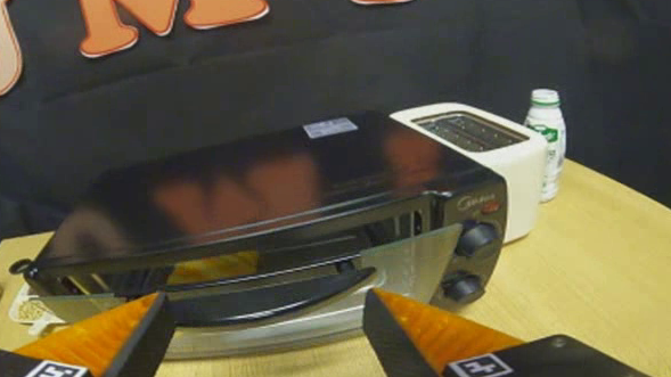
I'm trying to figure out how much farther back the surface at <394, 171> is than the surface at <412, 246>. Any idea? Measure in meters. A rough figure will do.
Roughly 0.05 m farther from the camera.
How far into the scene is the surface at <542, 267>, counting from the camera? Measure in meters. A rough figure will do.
Roughly 0.38 m.
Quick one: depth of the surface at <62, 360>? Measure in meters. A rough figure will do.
The depth is 0.08 m.
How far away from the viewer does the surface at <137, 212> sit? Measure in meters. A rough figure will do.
Roughly 0.29 m from the viewpoint.
